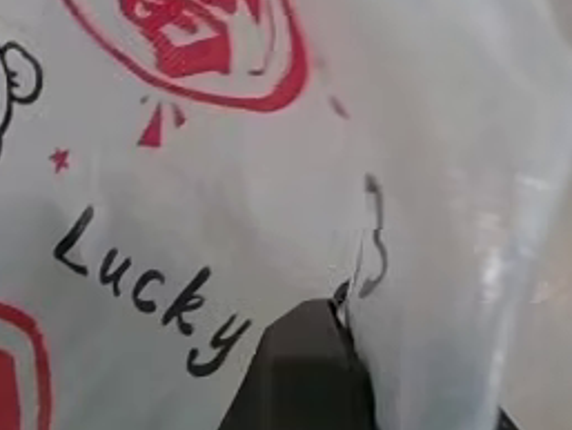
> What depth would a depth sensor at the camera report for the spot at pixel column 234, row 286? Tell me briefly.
113mm, roughly.
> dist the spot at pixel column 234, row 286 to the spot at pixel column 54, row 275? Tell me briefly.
~31mm
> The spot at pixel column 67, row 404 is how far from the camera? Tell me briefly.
120mm from the camera.
